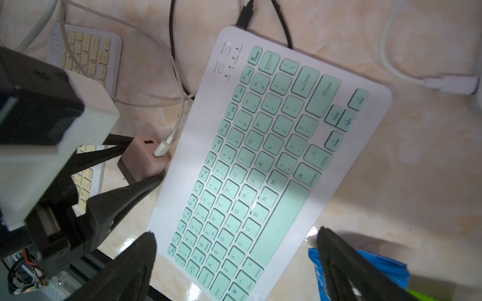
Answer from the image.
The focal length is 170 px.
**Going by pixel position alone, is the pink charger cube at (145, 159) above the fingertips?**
Yes.

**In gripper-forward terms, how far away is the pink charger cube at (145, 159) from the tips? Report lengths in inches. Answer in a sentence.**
For the fingertips to be even with the pink charger cube at (145, 159), the arm must advance 3.6 inches.

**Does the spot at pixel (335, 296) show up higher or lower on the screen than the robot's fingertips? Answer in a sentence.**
In the picture, the spot at pixel (335, 296) appears lower than the robot's fingertips.

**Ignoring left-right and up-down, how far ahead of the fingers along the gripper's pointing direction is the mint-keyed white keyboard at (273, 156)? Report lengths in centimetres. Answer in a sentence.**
Counting only the direction the gripper points, the mint-keyed white keyboard at (273, 156) is ahead of the jaw tips by 7.2 centimetres.

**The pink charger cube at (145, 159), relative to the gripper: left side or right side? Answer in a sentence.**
To bring the tool in line with the pink charger cube at (145, 159), nudge it left.

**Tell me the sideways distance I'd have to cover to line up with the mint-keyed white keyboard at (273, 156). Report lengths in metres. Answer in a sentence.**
The side-to-side move that centers the gripper on the mint-keyed white keyboard at (273, 156) is 0.034 metres right.

